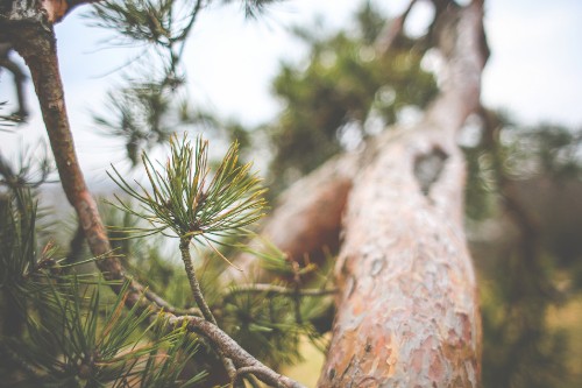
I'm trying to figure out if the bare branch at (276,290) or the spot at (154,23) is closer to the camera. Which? The spot at (154,23) is closest.
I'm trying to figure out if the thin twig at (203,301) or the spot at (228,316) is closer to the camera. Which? The thin twig at (203,301) is closest.
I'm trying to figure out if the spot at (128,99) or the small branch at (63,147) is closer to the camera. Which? The small branch at (63,147) is closest.
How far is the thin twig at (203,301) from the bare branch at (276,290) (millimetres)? Around 121 millimetres, point to point.
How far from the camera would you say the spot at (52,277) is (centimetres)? I'd say 19.4 centimetres.
